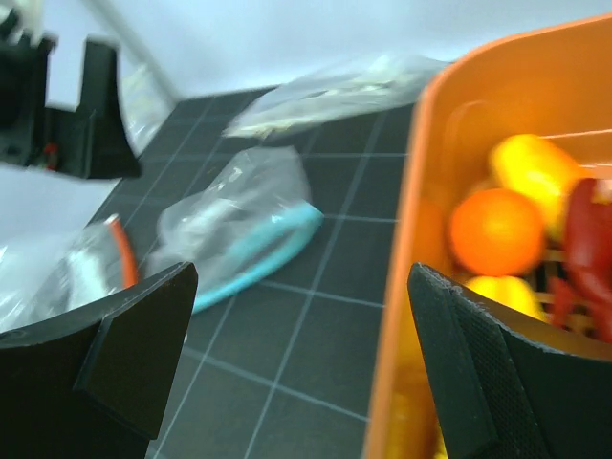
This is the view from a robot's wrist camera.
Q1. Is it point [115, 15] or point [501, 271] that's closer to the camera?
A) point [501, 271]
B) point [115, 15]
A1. A

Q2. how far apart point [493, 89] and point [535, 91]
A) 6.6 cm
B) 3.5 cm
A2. B

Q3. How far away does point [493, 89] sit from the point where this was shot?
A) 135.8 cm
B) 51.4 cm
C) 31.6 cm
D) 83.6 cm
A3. C

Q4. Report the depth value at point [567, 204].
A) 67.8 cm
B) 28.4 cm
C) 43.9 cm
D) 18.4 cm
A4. B

